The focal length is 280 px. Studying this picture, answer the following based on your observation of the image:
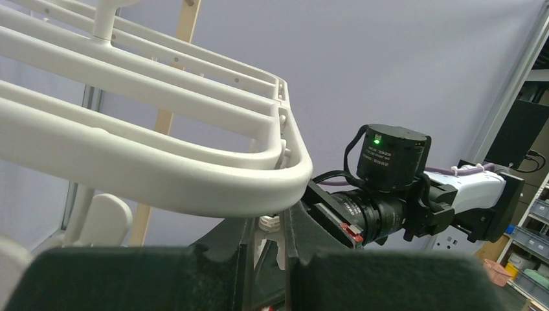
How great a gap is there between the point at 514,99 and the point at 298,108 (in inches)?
25.95

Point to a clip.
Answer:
(268, 234)

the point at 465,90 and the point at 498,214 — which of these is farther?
the point at 465,90

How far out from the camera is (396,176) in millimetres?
275

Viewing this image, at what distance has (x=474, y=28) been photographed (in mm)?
757

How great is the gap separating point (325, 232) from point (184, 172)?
47 mm

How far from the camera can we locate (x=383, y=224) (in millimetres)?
280

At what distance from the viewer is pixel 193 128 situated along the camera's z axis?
71.8 centimetres

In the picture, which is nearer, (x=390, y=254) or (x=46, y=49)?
(x=390, y=254)

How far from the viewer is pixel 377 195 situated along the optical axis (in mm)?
290

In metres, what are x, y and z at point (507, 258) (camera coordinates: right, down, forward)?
(3.341, 1.447, 3.966)

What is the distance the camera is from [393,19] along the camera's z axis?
0.714 metres

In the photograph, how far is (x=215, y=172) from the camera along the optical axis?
3.23 inches

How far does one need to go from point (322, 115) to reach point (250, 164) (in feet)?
2.216

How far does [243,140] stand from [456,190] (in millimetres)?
515

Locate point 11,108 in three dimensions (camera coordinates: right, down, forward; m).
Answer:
(-0.073, -0.014, 0.076)

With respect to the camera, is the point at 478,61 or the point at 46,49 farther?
the point at 478,61

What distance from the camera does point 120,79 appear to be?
0.173 metres
